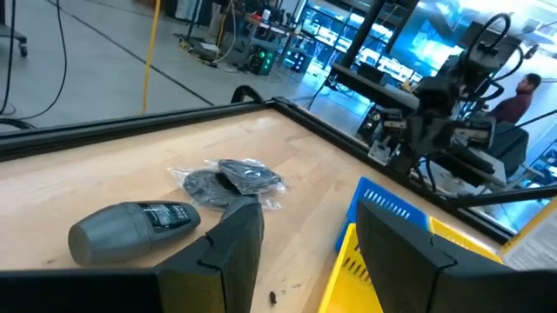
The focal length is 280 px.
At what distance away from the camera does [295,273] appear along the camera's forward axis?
0.975 feet

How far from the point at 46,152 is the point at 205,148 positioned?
198 millimetres

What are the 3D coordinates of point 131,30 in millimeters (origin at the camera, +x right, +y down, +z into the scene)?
(-2298, -1987, 4311)

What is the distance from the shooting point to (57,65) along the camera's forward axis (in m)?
2.38

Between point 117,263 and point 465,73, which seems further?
point 465,73

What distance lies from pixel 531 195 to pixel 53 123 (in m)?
2.26

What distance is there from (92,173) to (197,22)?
5.68m

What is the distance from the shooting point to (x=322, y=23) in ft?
14.21

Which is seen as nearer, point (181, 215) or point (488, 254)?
point (181, 215)

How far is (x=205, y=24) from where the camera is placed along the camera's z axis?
5.15 meters

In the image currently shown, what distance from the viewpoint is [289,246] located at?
329 mm

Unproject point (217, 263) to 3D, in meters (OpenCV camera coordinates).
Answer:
(-0.014, 0.022, 0.061)

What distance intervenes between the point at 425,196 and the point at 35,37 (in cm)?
356.7

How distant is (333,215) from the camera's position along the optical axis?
43.2 cm

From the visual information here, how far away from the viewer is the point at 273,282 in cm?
27.6

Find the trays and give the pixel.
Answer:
(350,283)

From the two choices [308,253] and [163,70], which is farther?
[163,70]

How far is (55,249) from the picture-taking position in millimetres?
213
